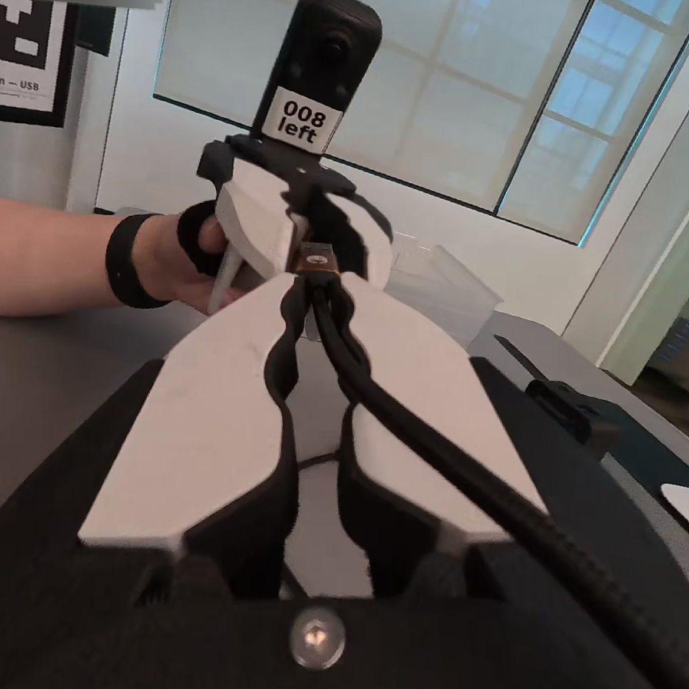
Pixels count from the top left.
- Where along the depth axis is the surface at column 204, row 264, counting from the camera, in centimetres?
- About 26.0 cm.
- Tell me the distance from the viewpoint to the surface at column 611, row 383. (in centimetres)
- Somewhere near 72.7 cm.
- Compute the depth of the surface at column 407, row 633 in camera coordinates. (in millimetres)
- Around 53 mm.
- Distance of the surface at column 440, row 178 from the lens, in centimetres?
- Estimated at 301.6 cm.
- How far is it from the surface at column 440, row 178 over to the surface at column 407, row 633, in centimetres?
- Straight line: 323.2 cm.
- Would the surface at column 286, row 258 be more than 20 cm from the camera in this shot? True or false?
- False
